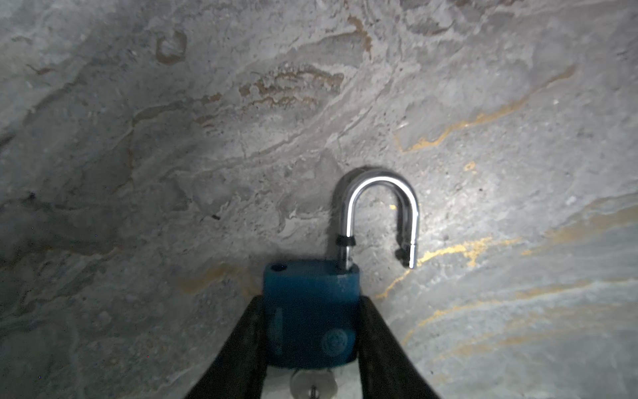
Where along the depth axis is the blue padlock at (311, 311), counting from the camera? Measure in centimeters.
8.2 centimeters
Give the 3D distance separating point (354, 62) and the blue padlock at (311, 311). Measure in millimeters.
90 millimeters
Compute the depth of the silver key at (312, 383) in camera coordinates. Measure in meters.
0.099 meters
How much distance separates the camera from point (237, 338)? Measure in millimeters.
73 millimeters
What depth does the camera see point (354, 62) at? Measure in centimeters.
8.7 centimeters
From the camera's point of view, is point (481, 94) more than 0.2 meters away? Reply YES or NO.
NO
